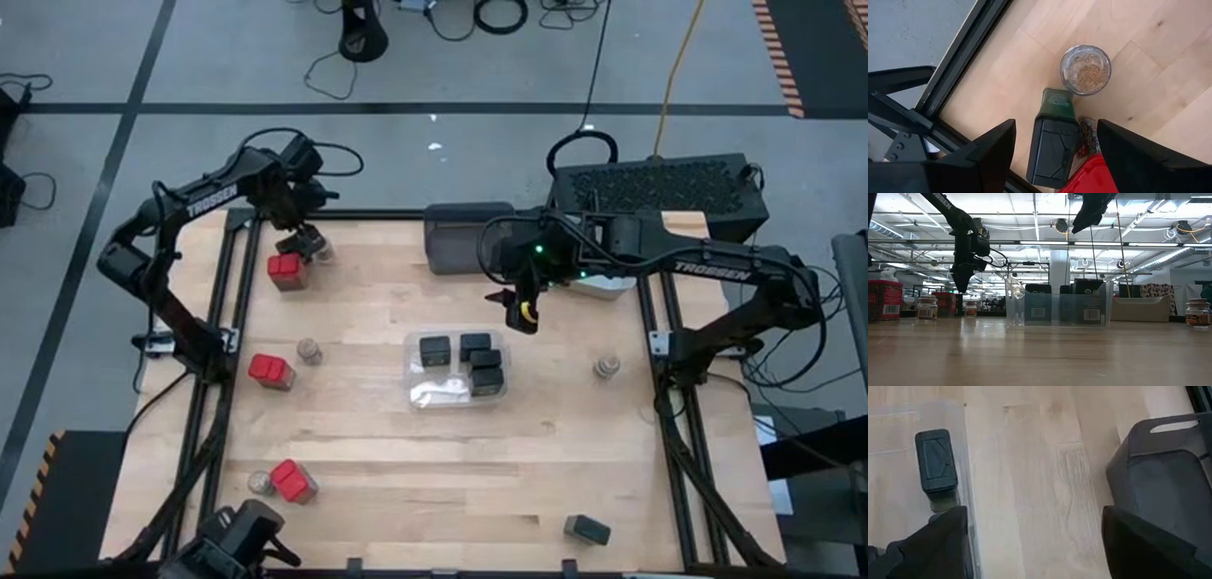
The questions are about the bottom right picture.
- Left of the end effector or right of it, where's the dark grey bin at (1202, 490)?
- Right.
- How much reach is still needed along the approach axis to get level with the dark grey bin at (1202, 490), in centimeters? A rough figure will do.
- 25 centimeters.
